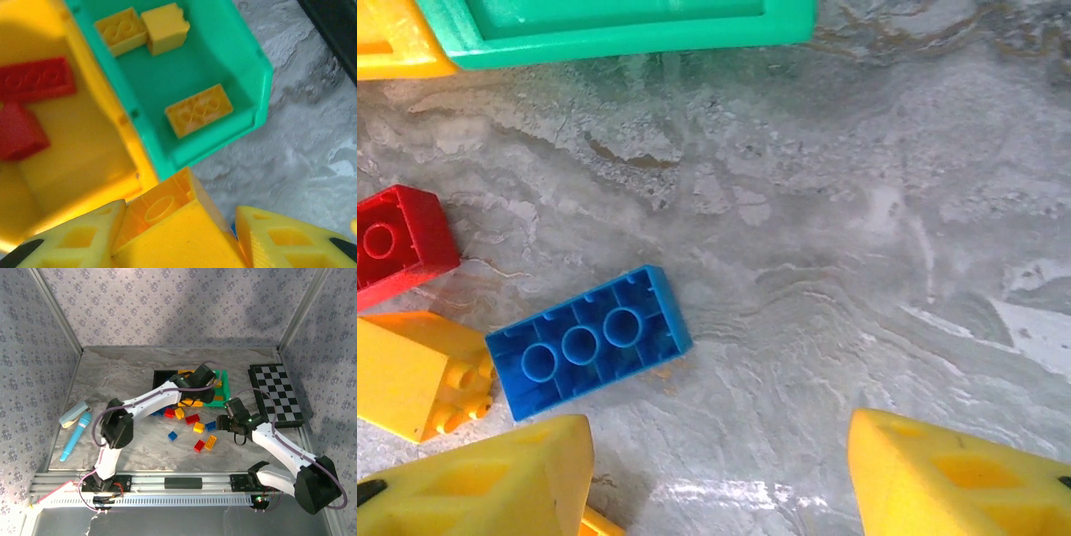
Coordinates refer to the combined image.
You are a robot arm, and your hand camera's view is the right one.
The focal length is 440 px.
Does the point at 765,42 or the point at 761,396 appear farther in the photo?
the point at 761,396

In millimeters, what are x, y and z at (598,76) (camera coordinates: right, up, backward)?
(-46, 76, -172)

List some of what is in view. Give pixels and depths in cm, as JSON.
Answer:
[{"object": "yellow lego", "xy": [412, 373], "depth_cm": 14.4}, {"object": "upside-down blue lego", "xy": [585, 340], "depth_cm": 15.3}, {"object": "red lego", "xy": [396, 241], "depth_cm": 15.6}]

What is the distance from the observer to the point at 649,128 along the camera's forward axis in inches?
6.63

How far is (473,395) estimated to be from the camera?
0.16 metres

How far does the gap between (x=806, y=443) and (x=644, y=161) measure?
12.1 centimetres

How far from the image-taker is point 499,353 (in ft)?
0.50

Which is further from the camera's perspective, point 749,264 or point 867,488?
point 749,264

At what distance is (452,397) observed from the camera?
15.2 centimetres

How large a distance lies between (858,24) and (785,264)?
3.64 inches

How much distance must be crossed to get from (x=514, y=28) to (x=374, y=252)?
0.313ft

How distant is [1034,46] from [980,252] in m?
0.07

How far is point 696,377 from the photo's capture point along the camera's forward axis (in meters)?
0.16

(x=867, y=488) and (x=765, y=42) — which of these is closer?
(x=867, y=488)

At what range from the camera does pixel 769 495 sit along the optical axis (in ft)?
0.52

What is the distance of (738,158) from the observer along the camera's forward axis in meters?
0.16

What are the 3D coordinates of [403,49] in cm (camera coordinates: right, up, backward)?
(-10.3, 7.2, -14.2)

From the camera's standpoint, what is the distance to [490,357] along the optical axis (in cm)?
16.4
